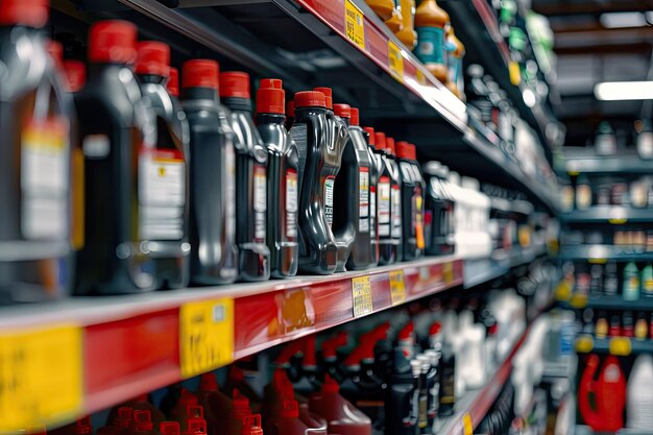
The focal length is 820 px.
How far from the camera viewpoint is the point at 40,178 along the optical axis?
600 mm

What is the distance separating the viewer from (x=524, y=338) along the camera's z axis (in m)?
4.35

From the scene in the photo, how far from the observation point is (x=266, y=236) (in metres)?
1.10

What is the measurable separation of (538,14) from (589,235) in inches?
74.3

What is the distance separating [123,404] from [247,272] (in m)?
0.47

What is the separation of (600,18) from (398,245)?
16.6 ft

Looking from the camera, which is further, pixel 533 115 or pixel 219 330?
pixel 533 115

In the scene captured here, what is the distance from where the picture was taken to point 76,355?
56 centimetres

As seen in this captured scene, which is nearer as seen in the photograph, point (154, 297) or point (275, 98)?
point (154, 297)

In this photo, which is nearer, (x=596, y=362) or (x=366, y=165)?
(x=366, y=165)

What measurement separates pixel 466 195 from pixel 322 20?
181cm

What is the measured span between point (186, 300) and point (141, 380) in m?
0.10

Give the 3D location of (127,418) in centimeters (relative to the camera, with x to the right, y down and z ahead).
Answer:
(-28, 28, 114)

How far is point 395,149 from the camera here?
78.4 inches

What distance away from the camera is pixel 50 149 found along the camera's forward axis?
0.61 metres

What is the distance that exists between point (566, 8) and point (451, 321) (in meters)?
4.12

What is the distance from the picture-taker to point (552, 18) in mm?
6441

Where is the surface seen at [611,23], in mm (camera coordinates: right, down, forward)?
(2195, -1493, 6281)

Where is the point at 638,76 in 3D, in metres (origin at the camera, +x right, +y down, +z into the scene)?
(2.82, -1.27, 7.38)

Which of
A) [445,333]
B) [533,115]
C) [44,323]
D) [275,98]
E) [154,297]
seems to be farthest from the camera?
[533,115]

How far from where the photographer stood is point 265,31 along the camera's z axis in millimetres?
1590

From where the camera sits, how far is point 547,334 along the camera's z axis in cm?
616

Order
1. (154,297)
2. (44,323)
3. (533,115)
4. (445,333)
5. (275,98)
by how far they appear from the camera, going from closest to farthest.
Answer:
1. (44,323)
2. (154,297)
3. (275,98)
4. (445,333)
5. (533,115)
